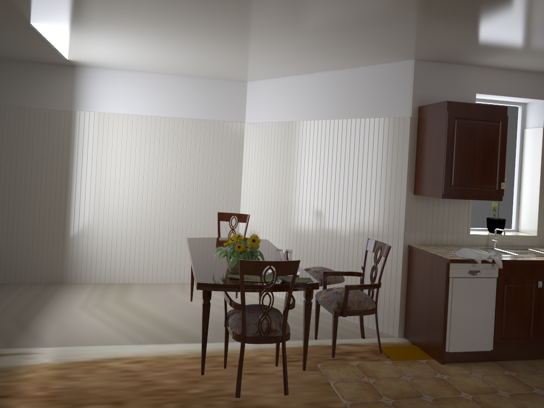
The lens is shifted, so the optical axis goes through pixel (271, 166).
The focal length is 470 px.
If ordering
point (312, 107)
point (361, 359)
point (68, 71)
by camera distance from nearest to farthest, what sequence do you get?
point (361, 359) < point (312, 107) < point (68, 71)

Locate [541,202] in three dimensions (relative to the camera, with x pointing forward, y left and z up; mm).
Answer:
(4430, -2538, -337)

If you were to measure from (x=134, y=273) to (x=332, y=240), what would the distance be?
7.82 ft

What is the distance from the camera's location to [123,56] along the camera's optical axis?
15.3ft

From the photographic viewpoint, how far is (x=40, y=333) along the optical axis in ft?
12.4

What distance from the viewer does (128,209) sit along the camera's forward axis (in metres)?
5.43

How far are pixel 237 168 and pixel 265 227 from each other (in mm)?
821

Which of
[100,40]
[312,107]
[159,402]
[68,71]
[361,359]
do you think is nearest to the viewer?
[159,402]

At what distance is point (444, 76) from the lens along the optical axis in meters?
4.20

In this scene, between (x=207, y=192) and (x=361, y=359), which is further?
(x=207, y=192)

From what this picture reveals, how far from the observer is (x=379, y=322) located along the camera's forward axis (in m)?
4.28

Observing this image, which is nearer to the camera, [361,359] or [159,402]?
[159,402]

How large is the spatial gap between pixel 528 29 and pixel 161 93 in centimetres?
383

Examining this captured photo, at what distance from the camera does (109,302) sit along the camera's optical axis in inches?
184

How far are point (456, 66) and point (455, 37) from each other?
0.88 m

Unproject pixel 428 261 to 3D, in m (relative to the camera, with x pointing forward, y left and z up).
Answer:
(3.82, -1.28, -0.77)

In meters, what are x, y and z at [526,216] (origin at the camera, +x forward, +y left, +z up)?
(4.57, -2.47, -0.49)

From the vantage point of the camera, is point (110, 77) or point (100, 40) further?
point (110, 77)

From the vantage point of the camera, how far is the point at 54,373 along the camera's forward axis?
3.11 m

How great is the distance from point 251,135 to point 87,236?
2.20 m

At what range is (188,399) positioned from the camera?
287 centimetres

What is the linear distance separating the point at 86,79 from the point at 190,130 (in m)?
1.29

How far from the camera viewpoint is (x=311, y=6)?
290cm
